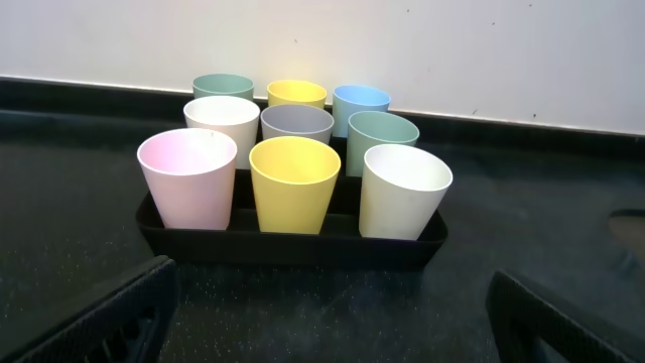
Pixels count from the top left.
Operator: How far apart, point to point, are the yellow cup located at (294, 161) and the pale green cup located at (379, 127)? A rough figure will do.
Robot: approximately 13 cm
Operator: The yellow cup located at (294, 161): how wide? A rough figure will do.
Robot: approximately 7 cm
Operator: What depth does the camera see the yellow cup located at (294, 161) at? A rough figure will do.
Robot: approximately 32 cm
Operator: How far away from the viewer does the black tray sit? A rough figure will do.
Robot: approximately 28 cm
